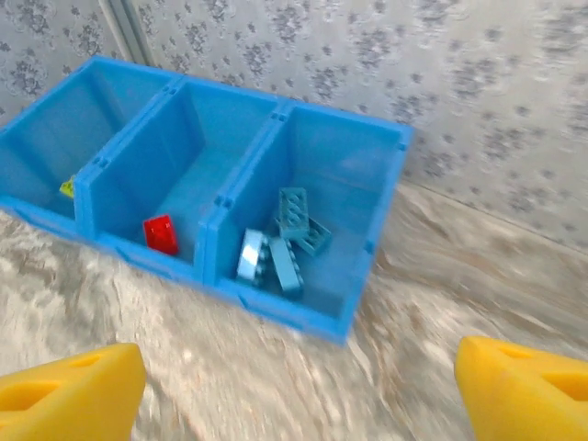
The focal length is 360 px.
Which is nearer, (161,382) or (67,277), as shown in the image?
(161,382)

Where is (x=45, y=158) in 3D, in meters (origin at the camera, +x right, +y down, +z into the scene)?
(-0.334, -0.084, 0.475)

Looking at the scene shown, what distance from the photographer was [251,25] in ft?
1.575

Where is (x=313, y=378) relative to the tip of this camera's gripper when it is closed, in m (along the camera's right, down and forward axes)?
(0.018, 0.124, 0.268)

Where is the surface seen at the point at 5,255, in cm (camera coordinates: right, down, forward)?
(-37.0, 4.5, 45.4)

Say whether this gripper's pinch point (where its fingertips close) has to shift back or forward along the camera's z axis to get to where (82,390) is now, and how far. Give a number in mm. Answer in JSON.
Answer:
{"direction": "back", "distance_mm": 24}

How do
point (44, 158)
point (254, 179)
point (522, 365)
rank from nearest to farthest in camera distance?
point (522, 365)
point (254, 179)
point (44, 158)

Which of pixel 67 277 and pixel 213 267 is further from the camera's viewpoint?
pixel 67 277

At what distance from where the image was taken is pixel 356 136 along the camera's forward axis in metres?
0.429

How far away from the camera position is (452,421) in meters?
0.336

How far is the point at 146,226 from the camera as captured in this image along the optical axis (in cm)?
44.1

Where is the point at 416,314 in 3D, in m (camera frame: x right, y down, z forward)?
(0.135, 0.104, 0.397)

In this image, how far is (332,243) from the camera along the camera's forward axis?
17.57 inches

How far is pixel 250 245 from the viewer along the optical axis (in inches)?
15.27

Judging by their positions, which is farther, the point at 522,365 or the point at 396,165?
the point at 396,165

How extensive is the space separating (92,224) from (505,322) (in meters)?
0.465

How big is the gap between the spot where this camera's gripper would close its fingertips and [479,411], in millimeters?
44

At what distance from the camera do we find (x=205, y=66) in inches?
23.24

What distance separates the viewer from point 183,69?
627mm

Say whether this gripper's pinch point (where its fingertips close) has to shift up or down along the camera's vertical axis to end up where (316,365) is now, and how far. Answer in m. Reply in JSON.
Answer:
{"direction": "down", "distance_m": 0.114}

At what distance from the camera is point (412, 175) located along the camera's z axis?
1.687ft

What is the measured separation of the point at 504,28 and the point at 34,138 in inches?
21.57

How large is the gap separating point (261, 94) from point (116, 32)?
1.111ft

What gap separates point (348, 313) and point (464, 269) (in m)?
0.190

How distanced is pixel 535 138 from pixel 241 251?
0.344 metres

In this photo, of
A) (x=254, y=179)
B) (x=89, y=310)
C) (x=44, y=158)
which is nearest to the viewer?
(x=254, y=179)

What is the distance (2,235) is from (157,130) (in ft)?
0.842
